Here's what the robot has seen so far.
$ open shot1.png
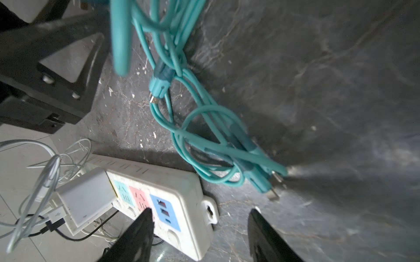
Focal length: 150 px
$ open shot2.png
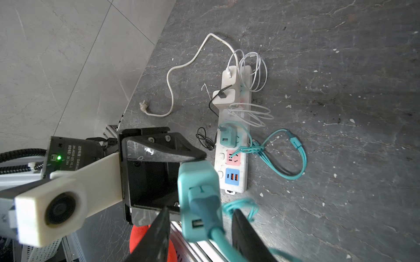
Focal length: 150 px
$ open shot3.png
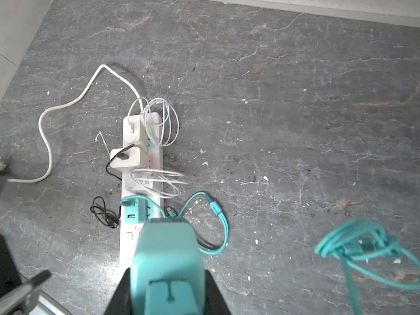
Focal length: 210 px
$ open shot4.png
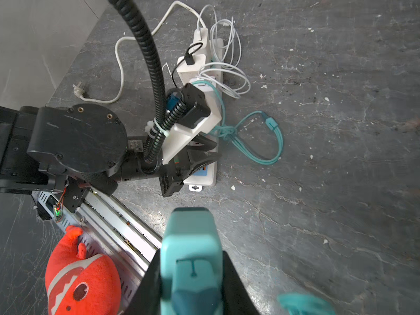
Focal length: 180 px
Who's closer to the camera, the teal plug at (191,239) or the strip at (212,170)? The teal plug
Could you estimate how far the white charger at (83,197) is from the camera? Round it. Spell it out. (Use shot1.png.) Seven inches
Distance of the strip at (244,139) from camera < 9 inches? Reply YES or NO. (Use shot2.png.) NO
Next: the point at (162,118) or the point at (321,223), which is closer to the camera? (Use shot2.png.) The point at (321,223)
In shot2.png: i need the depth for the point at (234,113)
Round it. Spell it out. Thirteen inches
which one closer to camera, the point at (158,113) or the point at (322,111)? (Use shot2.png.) The point at (322,111)
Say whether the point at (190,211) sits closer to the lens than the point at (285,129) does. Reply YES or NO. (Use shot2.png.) YES
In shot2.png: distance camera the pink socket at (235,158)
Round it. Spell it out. Fourteen inches
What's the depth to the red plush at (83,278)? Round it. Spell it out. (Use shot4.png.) Eleven inches
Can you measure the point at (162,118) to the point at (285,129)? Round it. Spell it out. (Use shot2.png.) Sixteen inches
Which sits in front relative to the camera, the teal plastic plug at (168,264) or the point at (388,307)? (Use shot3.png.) The teal plastic plug at (168,264)
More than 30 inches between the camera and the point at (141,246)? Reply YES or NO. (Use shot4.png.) NO
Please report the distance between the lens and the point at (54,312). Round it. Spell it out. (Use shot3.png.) Fourteen inches
